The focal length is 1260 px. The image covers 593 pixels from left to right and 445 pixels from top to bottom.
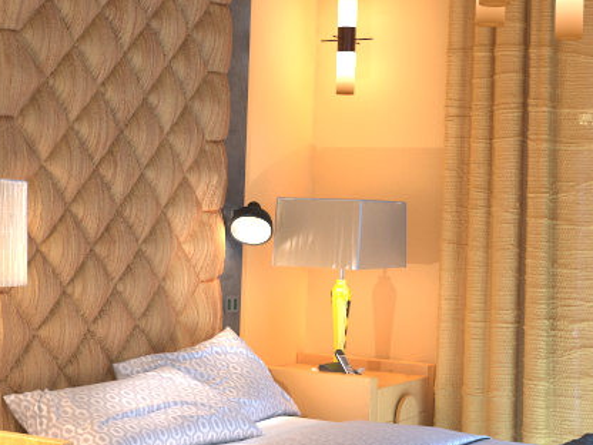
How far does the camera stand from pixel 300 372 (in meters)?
5.47

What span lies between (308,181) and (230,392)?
1.61 m

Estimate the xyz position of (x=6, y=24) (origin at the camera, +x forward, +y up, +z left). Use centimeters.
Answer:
(419, 66, 97)

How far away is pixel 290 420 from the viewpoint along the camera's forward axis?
5146 millimetres

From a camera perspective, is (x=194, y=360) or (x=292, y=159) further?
(x=292, y=159)

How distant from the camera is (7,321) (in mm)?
4228

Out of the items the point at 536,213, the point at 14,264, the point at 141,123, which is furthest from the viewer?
the point at 536,213

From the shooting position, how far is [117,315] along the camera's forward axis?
15.6 feet

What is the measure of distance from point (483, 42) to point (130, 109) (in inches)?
67.2

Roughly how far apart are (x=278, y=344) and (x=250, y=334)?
0.90 feet

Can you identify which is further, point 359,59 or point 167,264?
point 359,59

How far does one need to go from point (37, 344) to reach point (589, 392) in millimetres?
2391

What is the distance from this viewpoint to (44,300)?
4391mm

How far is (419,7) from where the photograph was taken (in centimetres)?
597

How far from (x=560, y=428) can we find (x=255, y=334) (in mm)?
1416

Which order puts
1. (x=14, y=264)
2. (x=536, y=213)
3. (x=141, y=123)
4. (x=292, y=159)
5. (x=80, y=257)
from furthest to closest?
(x=292, y=159) → (x=536, y=213) → (x=141, y=123) → (x=80, y=257) → (x=14, y=264)

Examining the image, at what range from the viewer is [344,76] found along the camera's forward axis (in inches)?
232

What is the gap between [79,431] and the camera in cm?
410

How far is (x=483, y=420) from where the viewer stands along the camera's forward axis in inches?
220

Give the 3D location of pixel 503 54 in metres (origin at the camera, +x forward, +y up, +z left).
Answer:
(5.52, 0.74, -0.91)

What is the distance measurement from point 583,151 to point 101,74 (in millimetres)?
2115

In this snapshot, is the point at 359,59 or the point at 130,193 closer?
the point at 130,193

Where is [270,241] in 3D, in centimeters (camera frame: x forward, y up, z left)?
(592, -9, 12)
